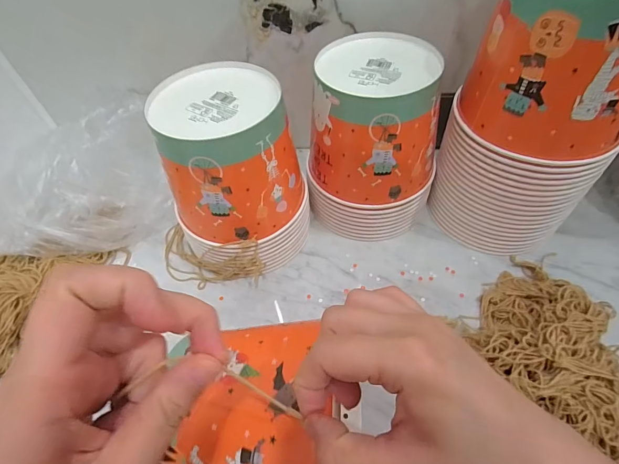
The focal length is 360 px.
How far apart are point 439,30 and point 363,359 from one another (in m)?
0.437

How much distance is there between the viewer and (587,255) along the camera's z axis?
454 millimetres

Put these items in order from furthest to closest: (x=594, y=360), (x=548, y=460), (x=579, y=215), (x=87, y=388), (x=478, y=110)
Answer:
(x=579, y=215), (x=478, y=110), (x=594, y=360), (x=548, y=460), (x=87, y=388)

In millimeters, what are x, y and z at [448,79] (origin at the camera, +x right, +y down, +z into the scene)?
(184, -202, 478)

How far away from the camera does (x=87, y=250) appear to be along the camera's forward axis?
1.513 ft

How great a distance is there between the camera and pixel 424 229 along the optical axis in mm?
481

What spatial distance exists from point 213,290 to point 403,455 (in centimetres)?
33.3

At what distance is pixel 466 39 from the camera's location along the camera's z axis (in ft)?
1.465

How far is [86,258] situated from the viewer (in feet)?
1.522

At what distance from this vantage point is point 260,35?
0.459 metres

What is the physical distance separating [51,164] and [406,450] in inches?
20.07

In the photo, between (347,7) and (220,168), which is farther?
(347,7)

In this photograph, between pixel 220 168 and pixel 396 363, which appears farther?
pixel 220 168

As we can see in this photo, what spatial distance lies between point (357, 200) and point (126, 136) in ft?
0.990

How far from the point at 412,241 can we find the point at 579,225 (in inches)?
9.72

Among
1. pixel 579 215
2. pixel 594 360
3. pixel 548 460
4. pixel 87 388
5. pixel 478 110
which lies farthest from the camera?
pixel 579 215

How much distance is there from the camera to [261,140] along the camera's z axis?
33.1 centimetres

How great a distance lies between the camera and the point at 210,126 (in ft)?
1.110

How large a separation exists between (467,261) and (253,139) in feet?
1.004

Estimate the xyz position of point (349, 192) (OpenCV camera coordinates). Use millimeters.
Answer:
(47, -46, 420)

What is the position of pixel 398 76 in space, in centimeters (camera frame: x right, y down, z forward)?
(9.0, -15.8, 36.7)

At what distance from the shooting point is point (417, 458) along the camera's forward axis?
154 millimetres

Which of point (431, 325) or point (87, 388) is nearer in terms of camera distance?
point (87, 388)
